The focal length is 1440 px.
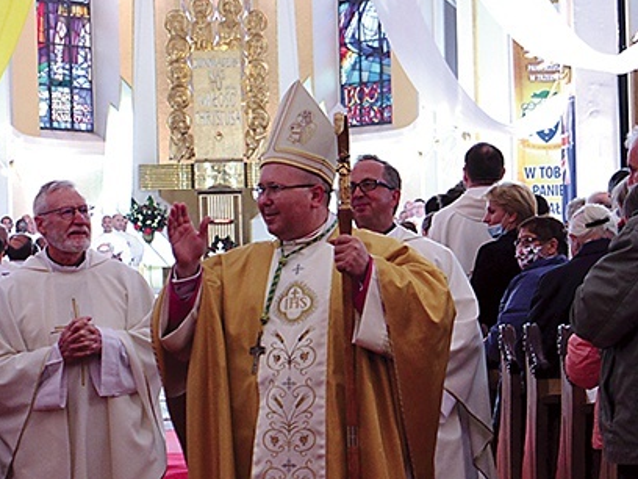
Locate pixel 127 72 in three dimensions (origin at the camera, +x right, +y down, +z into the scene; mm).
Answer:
(-2894, -2520, 21975)

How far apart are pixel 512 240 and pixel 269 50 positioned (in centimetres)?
1694

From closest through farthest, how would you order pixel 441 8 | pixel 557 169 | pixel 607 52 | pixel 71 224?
1. pixel 71 224
2. pixel 607 52
3. pixel 557 169
4. pixel 441 8

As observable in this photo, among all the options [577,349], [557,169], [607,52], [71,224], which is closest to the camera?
[577,349]

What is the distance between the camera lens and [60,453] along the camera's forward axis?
188 inches

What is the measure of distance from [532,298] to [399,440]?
4.25 feet

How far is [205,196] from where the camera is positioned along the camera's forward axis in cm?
2151

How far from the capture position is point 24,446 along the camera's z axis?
4779 mm

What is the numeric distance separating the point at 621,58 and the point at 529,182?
20.2 ft

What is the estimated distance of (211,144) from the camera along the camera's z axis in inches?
863

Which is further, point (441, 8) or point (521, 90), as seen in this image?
point (441, 8)

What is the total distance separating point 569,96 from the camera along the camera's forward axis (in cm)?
1326

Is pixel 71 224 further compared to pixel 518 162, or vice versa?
pixel 518 162

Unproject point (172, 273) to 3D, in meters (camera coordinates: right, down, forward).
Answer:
(-0.37, 0.09, 3.70)

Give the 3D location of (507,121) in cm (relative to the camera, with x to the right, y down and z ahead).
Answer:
(218, -137, 1664)

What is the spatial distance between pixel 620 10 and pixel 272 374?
10.1m

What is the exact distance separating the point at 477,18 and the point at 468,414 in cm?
1314

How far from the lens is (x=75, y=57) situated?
22.4m

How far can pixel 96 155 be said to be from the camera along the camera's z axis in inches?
874

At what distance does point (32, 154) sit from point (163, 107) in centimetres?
228

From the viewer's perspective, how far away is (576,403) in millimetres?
3969

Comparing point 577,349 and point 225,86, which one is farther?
point 225,86

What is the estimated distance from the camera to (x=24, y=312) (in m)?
4.89
